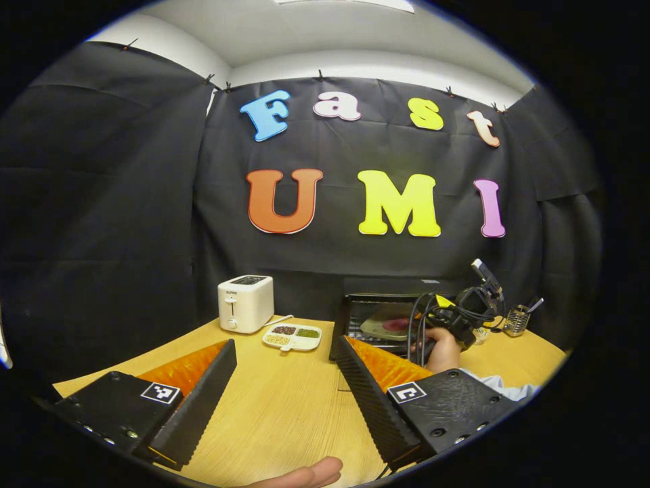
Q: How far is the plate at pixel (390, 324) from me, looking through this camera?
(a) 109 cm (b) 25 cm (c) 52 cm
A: c
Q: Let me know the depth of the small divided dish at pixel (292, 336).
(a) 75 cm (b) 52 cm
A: b
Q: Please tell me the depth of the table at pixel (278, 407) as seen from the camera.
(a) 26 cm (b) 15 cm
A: a
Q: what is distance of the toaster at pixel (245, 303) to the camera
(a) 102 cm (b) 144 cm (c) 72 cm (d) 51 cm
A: d
